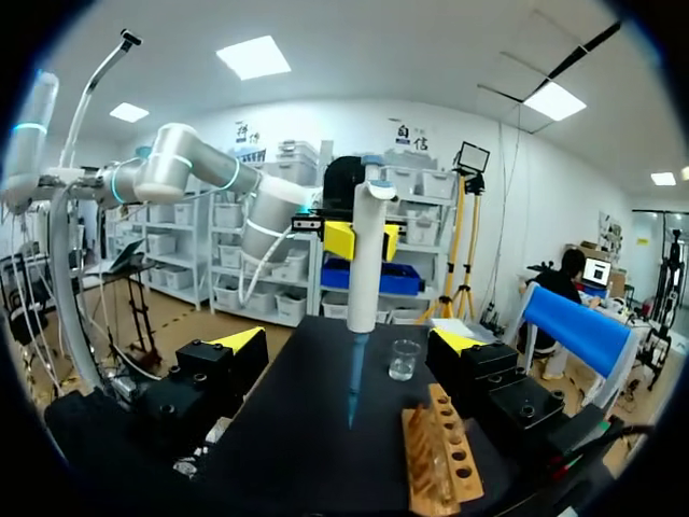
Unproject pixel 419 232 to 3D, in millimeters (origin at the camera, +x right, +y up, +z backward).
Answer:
(586, 167, -1838)

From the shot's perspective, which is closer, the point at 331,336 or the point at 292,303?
the point at 331,336

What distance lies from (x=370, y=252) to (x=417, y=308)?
2.32 meters

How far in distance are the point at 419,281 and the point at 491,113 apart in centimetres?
224.2

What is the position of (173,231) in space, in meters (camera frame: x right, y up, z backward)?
(-2.587, 0.309, -2.612)

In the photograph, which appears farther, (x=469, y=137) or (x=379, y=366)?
(x=469, y=137)

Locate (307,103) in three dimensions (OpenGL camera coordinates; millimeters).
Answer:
(-507, 1790, -2299)

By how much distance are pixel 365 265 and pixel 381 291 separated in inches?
68.69

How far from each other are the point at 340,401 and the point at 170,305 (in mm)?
2787

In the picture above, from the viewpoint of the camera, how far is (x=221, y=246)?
6.891 feet

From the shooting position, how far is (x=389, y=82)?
1.88 m

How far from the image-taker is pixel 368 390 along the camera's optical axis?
0.43m

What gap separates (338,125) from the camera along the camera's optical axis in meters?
2.31

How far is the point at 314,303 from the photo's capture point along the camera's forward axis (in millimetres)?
2017

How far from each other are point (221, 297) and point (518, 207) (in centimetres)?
359.3

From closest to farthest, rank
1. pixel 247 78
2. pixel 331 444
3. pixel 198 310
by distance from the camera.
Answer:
pixel 331 444
pixel 247 78
pixel 198 310

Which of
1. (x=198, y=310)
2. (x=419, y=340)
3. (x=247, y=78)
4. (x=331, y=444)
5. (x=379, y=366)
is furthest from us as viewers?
(x=198, y=310)

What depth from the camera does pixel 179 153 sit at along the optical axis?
0.37 m

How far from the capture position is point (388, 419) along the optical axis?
13.33 inches

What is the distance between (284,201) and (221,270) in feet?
6.99

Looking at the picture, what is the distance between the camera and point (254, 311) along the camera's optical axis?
2.12 metres

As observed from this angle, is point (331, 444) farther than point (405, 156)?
No

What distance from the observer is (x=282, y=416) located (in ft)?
1.06
